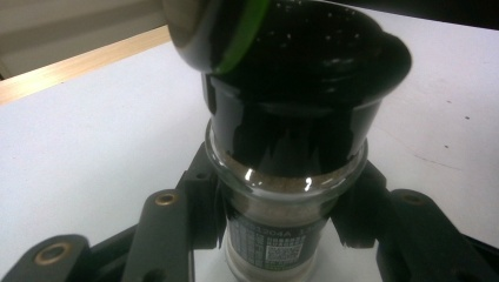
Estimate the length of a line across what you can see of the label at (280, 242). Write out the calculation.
Physical size ~ 2.6 cm
Opposite edges: (230, 236), (315, 247)
Size in the image = sqrt((315 - 230)**2 + (247 - 236)**2) = 86 px
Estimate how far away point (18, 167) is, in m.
0.161
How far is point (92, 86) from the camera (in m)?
0.231
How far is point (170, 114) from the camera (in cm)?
20.1
